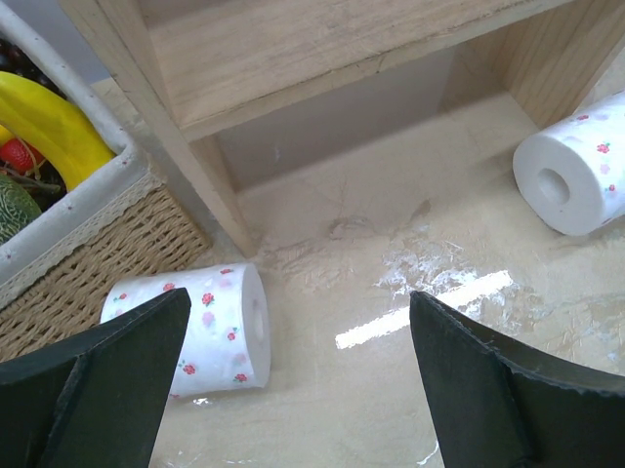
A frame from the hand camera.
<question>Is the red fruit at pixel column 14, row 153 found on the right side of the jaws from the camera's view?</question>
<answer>no</answer>
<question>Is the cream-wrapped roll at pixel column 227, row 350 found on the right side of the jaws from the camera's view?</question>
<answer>no</answer>
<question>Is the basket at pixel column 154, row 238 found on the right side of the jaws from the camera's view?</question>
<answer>no</answer>
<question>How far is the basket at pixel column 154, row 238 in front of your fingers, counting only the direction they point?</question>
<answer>15.5cm</answer>
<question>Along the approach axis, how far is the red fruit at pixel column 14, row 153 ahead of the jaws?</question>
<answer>23.2cm</answer>
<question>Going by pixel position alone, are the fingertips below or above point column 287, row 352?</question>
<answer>above</answer>
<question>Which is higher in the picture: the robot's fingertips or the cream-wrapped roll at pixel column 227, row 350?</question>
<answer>the robot's fingertips</answer>
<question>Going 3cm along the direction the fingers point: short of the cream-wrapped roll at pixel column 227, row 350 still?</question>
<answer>yes</answer>
